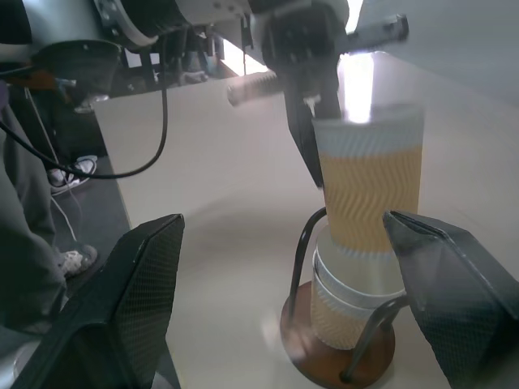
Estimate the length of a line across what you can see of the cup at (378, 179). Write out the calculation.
Physical span: about 5.4 cm
Edges: (323, 187), (420, 174)
Span in the image = sqrt((420 - 323)^2 + (187 - 174)^2) = 98 px
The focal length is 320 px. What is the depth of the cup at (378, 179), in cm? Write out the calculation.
Depth = focal length * physical span / span in the image = 320 * 5.4 / 98 = 17.6 cm
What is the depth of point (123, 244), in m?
0.075
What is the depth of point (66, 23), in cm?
21.6
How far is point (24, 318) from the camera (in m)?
0.872
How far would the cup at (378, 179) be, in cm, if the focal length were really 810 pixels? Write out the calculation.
Depth = focal length * physical span / span in the image = 810 * 5.4 / 98 = 44.6 cm
